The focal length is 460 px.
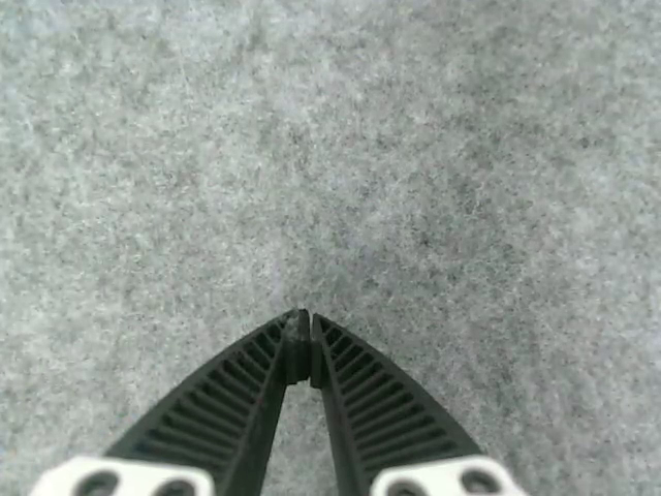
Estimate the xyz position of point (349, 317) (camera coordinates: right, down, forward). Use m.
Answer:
(0.003, 0.020, 0.137)

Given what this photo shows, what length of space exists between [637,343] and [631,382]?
0.011 m

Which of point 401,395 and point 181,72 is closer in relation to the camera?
point 401,395

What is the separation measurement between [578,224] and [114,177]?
140 mm

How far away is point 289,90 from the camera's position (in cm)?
14.4

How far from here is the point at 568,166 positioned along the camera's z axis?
0.457ft

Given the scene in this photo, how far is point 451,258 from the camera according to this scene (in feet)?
0.452

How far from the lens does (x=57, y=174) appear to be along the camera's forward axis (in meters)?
0.143

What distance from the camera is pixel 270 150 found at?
14.2 centimetres

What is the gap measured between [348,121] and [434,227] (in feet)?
0.137

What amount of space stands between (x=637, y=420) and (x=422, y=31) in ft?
0.427

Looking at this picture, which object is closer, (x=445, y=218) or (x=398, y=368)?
(x=398, y=368)

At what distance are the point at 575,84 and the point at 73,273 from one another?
16.2 centimetres

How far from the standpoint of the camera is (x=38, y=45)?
0.484ft

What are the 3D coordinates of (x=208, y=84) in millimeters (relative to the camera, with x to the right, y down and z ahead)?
(-41, -51, 145)

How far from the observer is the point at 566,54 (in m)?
0.143

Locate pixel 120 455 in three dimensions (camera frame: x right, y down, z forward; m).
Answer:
(-0.035, 0.033, 0.074)

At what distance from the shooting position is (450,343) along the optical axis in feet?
0.444

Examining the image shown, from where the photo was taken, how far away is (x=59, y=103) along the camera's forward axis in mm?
145

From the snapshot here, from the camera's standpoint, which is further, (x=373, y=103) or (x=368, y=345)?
(x=373, y=103)

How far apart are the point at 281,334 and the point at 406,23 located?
102mm
